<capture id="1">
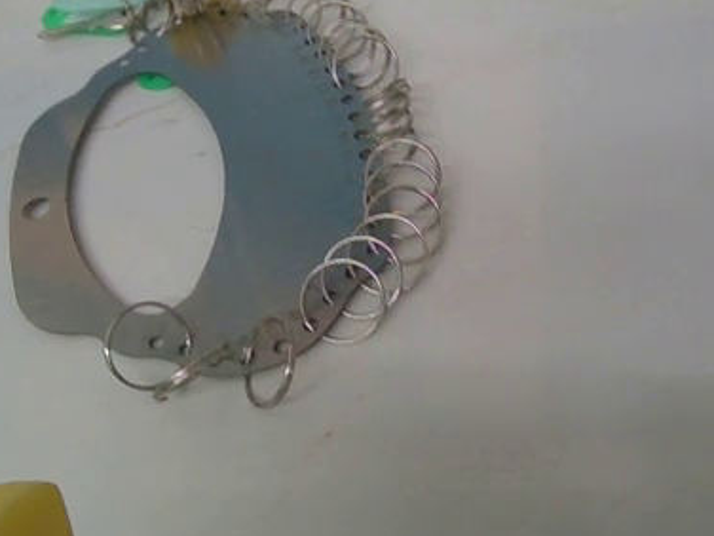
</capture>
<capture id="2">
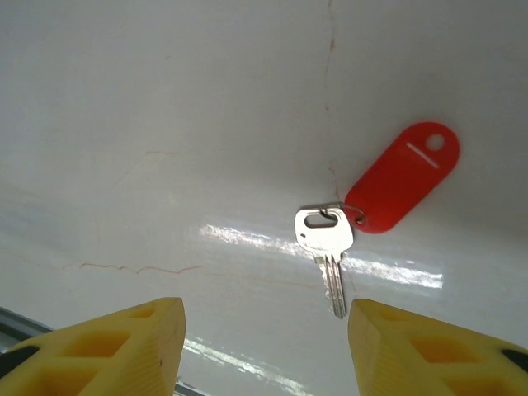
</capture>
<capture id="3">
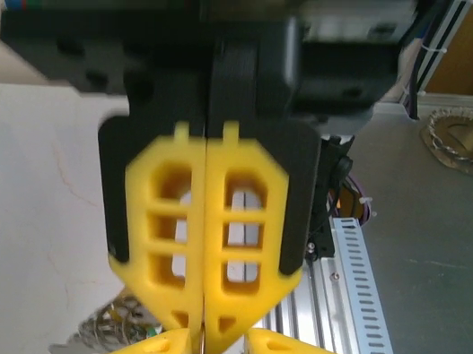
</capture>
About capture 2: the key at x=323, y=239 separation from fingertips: 5.4 cm
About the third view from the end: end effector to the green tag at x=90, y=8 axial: 25.5 cm
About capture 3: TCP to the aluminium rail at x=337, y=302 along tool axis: 28.6 cm
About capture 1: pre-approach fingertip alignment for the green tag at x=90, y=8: 14.5 cm left, 2.5 cm up
